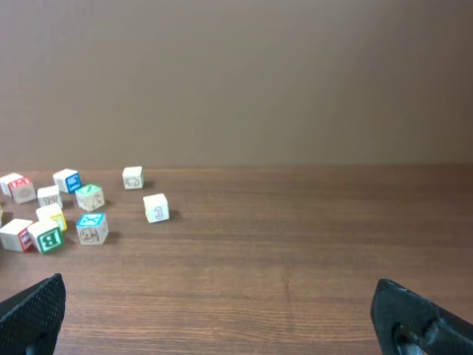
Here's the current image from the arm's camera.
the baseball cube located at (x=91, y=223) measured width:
38 mm
